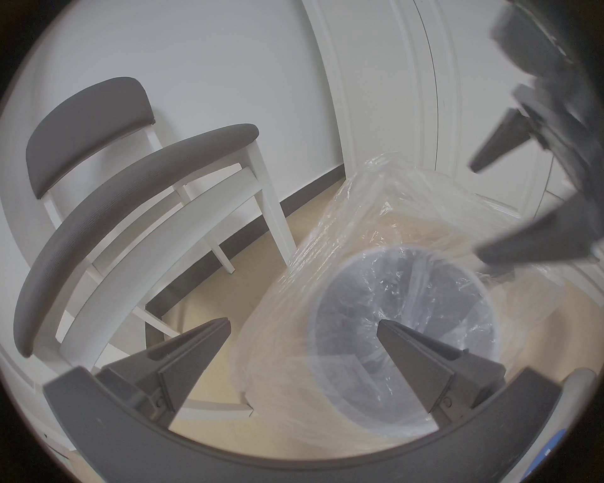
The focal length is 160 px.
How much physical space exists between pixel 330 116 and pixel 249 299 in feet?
3.431

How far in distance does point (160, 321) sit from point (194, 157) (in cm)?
55.9

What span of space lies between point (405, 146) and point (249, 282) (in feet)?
2.459

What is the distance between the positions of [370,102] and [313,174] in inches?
19.27

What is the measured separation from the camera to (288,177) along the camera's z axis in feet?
2.568

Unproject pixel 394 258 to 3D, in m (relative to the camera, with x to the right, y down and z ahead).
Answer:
(0.139, 0.026, 0.221)

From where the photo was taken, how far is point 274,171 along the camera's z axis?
716mm

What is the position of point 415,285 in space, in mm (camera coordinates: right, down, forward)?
(170, 65, 209)

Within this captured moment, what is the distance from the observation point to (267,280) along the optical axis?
1.839ft

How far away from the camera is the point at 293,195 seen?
0.833 m

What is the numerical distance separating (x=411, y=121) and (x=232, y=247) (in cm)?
83.8

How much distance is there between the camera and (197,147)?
0.406 feet

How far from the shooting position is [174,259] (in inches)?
5.46

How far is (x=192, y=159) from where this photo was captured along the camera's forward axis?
121mm

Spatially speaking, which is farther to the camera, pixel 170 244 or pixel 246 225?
pixel 246 225

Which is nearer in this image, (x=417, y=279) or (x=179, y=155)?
(x=179, y=155)

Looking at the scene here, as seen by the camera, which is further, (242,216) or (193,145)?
(242,216)

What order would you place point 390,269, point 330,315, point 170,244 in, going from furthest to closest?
1. point 390,269
2. point 330,315
3. point 170,244

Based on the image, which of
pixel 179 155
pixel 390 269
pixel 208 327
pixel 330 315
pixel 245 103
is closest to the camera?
pixel 208 327

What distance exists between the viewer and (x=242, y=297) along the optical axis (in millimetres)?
527

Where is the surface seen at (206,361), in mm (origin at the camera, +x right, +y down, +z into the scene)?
(-49, 62, 64)

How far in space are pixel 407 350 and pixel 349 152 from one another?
0.761 metres

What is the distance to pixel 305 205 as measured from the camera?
898mm
